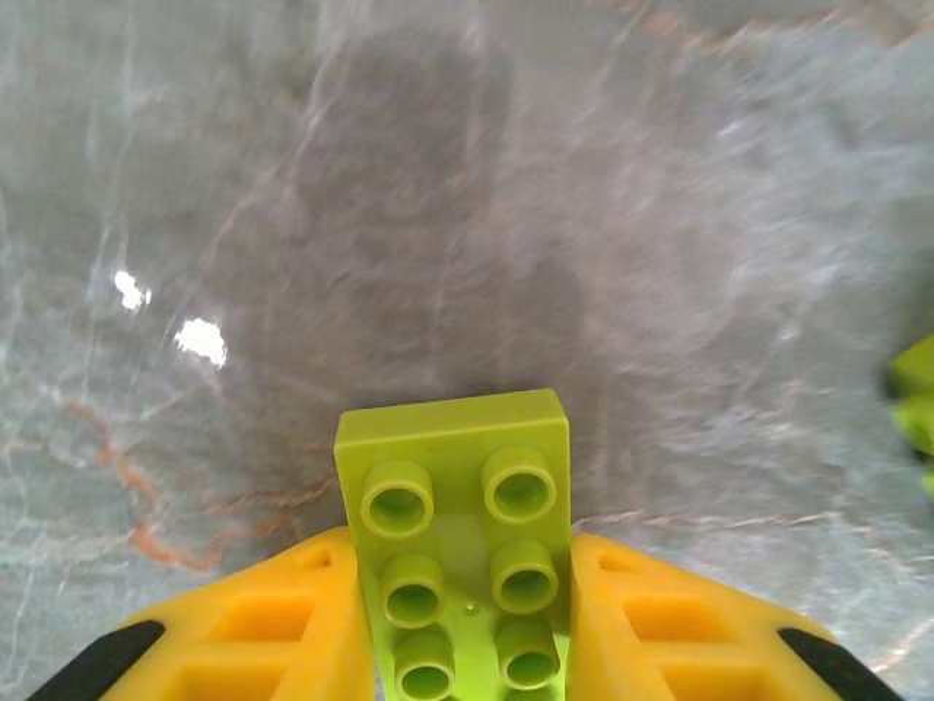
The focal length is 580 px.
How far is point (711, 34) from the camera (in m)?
0.07
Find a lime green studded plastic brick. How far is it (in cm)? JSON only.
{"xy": [456, 488], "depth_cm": 7.9}
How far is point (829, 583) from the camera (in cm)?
11.1
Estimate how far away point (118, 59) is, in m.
0.07
